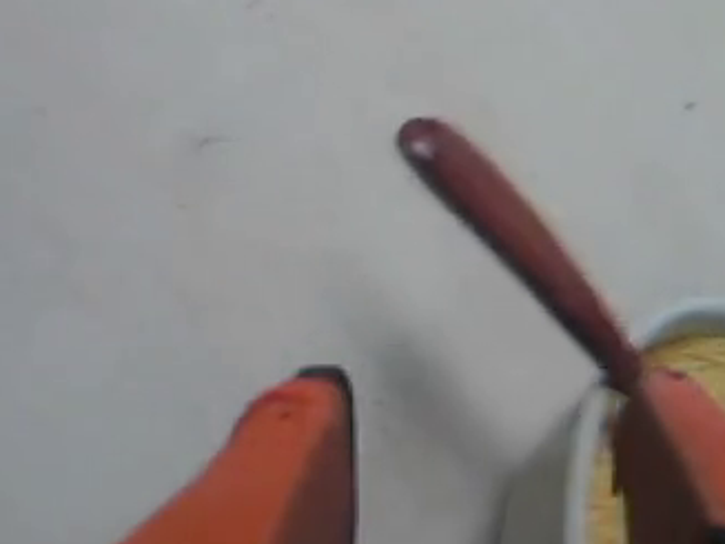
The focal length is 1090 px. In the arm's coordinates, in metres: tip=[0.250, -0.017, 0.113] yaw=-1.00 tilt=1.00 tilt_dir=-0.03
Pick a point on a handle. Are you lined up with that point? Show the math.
Handle: pixel (464, 180)
Going straight down, the gripper lands at: (47, 524)
Offset right in the picture ≈ 0.050 m
Offset up in the picture ≈ 0.064 m
Picture right, in the arm's axes = (cos(yaw), sin(yaw)) = (cos(-1.00), sin(-1.00)) = (0.540, -0.841)
Picture up, in the arm's axes = (-sin(yaw), cos(yaw)) = (0.841, 0.540)
Move = offset right · picture right + offset up · picture up = 0.050 · (0.540, -0.841) + 0.064 · (0.841, 0.540) = (0.081, -0.007) m
Goal = tip + move = (0.250, -0.017) + (0.081, -0.007) = (0.331, -0.024) m
Distance to move = √(0.081² + (-0.007)²) = 0.081 m
Lined up (within 0.02 m)? 0.081 ≥ 0.02, so no
